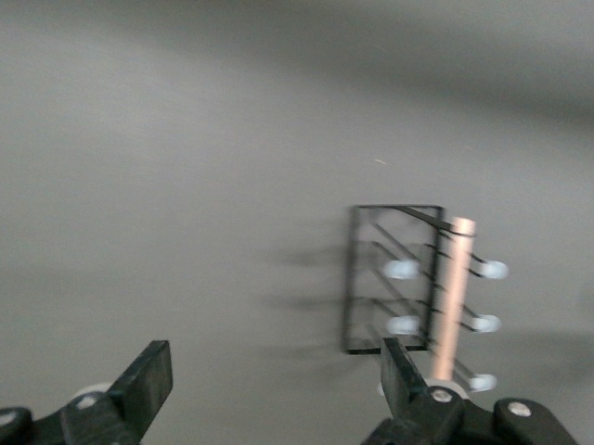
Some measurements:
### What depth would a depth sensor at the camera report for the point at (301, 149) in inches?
Around 19.4 in.

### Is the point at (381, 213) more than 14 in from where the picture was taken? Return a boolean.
True

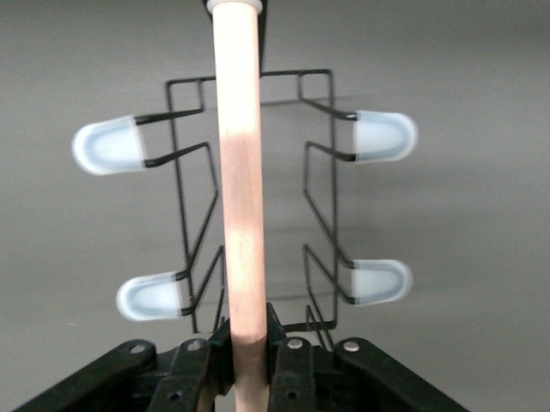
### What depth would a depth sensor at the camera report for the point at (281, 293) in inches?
Around 16.6 in.

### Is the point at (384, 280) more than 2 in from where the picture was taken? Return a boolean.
True

